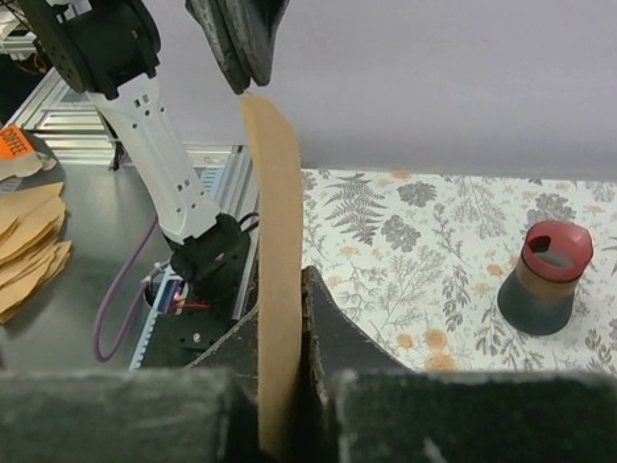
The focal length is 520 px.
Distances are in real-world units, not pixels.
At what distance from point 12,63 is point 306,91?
102.3 cm

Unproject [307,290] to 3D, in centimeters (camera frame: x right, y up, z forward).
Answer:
(0.0, -1.4, 12.2)

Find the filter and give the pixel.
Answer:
(276, 189)

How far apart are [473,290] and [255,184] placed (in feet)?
1.285

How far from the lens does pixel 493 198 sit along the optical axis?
81.6 cm

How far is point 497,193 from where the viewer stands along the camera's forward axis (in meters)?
0.822

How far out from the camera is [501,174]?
2.973ft

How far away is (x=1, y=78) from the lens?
1439 mm

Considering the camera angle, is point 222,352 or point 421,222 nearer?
point 222,352

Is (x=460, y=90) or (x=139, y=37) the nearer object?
(x=139, y=37)

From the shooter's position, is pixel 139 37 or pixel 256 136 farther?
pixel 139 37

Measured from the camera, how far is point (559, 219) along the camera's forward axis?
0.777m

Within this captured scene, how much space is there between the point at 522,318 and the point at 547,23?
0.406 metres

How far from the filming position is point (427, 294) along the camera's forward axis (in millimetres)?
710

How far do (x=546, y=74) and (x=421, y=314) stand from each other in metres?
0.407

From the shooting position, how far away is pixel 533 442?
1.24 inches

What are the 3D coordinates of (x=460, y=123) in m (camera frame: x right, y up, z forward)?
(0.251, 0.178, 0.847)

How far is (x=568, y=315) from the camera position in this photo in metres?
0.650
